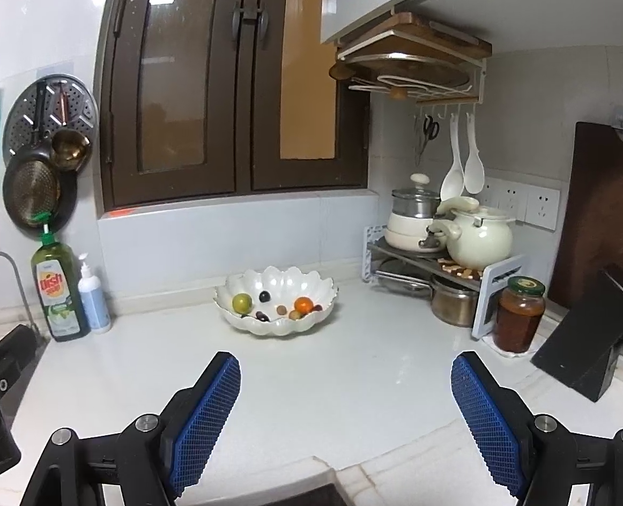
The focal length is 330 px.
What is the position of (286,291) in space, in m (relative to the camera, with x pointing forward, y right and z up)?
(0.847, -0.065, -0.100)

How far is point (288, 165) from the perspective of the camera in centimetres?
89.9

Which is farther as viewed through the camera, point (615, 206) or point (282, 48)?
point (282, 48)

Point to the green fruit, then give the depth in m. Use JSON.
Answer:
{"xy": [240, 303], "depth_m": 0.743}

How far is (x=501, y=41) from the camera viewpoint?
1.747 ft

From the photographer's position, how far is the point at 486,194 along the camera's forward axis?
754mm

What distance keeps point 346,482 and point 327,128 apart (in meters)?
0.872

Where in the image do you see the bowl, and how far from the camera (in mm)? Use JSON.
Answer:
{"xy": [276, 305], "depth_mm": 806}

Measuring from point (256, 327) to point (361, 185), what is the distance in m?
0.573

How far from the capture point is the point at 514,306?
21.69 inches

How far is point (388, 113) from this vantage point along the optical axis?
0.881m

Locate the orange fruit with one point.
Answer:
(303, 305)

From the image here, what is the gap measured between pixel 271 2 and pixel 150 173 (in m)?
0.574

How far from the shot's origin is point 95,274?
27.98 inches

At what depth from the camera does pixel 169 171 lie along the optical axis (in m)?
0.782

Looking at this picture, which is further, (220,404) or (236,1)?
(236,1)

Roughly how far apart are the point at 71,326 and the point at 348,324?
0.663m

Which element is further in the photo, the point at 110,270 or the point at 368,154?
the point at 368,154

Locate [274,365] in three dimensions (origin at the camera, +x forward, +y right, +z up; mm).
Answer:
(585, -72, -206)

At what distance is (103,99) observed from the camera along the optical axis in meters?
0.651
